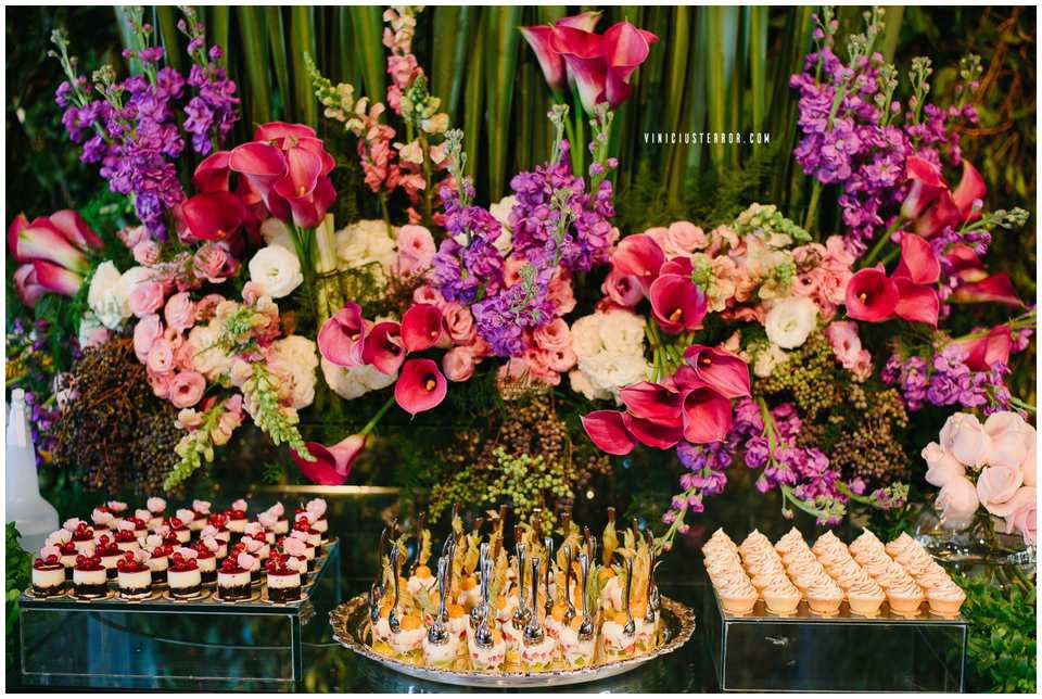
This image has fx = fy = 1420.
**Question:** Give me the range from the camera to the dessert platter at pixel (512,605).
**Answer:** 161.0 centimetres.

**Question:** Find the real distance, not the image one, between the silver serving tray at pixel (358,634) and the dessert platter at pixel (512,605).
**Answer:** 18.9 centimetres.

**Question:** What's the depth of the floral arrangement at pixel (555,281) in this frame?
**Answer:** 164.7 centimetres.

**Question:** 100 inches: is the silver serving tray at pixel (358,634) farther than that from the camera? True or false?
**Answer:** False.

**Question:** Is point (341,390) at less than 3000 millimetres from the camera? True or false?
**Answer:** True.

